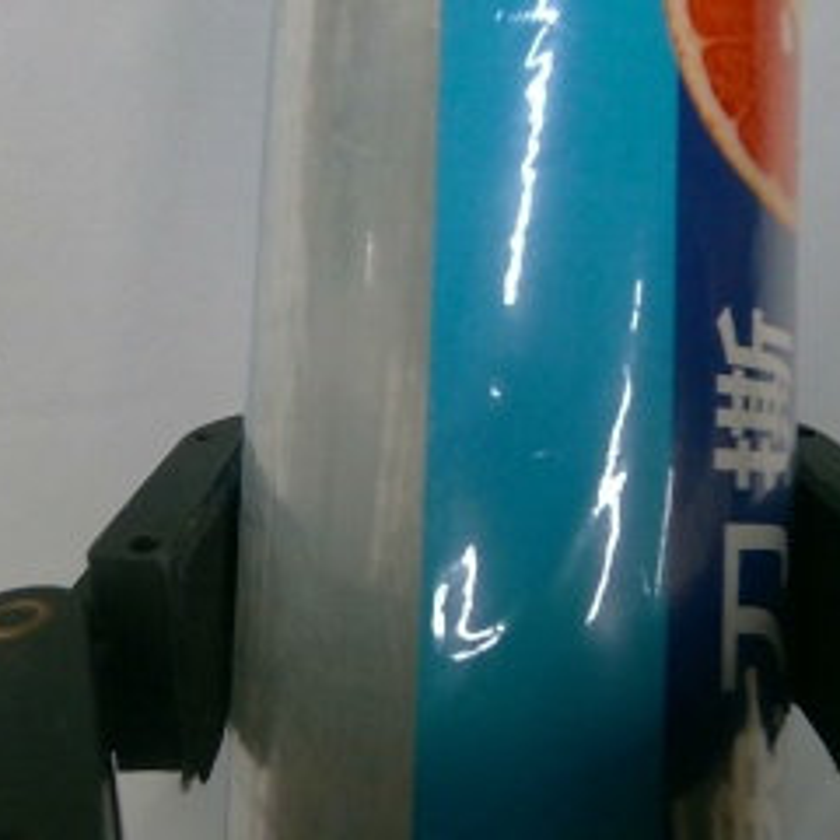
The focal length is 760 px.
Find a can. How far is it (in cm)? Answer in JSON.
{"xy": [512, 663], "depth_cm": 5.6}
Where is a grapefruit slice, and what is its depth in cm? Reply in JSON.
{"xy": [733, 36], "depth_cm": 5.8}
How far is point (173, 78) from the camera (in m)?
0.123
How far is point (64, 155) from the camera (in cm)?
12.4
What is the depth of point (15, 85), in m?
0.125
